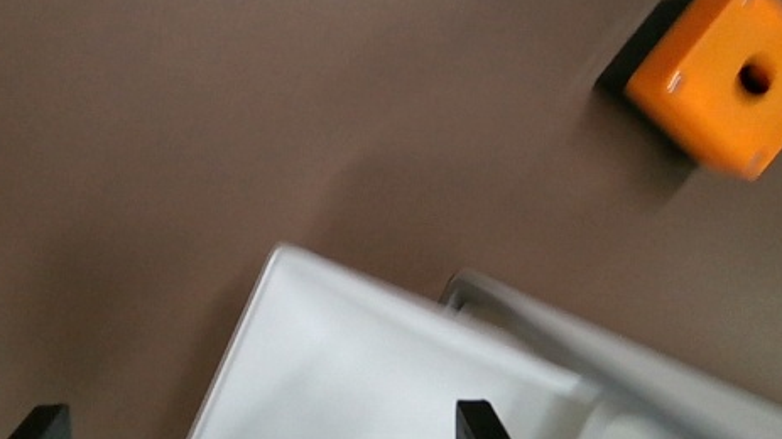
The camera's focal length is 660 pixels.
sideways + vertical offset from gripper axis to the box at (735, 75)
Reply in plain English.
Shift 234 mm to the right and 91 mm up.
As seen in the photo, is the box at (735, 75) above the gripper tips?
Yes.
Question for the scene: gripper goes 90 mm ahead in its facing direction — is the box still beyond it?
yes
